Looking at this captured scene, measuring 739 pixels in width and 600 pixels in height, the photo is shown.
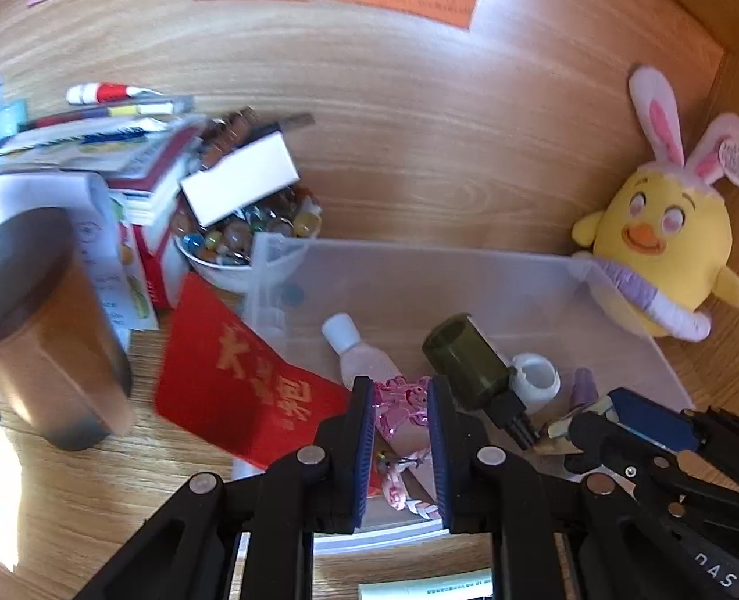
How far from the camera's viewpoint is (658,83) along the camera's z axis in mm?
207

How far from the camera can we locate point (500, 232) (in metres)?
0.35

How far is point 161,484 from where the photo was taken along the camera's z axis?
15.3 cm

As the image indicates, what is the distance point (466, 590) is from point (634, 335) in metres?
0.20

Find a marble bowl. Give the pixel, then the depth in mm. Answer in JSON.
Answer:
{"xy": [245, 236], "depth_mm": 218}

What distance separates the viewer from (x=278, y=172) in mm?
207

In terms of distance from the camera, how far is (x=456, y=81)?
0.24 m

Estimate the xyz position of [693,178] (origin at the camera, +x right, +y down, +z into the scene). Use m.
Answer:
(0.306, -0.118, 0.219)

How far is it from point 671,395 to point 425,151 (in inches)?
10.65

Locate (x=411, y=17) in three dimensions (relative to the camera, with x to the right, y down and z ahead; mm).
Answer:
(25, -208, 200)

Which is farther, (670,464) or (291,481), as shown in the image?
(670,464)

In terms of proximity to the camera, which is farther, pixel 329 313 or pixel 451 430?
pixel 329 313

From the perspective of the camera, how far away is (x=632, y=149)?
286 millimetres

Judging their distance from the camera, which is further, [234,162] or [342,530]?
[234,162]

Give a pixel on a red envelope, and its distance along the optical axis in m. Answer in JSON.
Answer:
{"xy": [245, 393], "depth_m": 0.115}

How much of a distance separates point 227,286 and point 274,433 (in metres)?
0.14

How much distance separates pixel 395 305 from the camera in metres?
0.25

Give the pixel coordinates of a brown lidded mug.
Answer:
(31, 322)

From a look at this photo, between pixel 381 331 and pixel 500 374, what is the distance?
0.09 metres

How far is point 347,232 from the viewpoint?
0.33 m

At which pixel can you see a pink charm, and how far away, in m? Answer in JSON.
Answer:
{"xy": [399, 407], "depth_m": 0.128}
